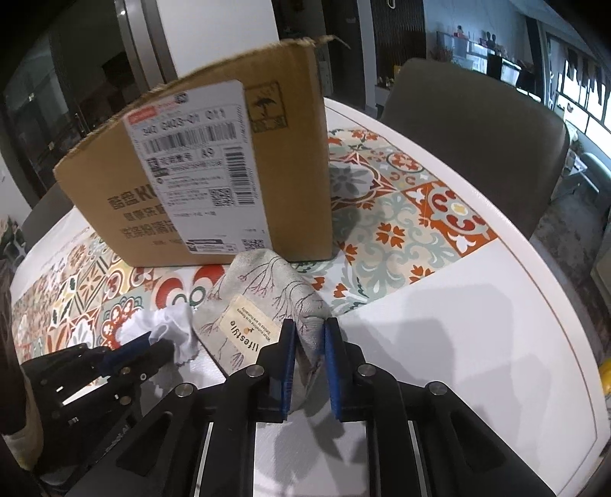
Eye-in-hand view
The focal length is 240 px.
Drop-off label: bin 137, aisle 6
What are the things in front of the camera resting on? A white table with patterned tile designs
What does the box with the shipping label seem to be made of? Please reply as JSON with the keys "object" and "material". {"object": "box", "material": "cardboard"}
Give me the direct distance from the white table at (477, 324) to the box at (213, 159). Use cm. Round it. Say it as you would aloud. Twenty centimetres.
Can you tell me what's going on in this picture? Black gripper jaws with blue edges are at a patterned fabric item with a "lifestyle" label, beside a brown box with a shipping label and another gripper near a white cloth.
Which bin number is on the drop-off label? The drop-off label says bin 137.
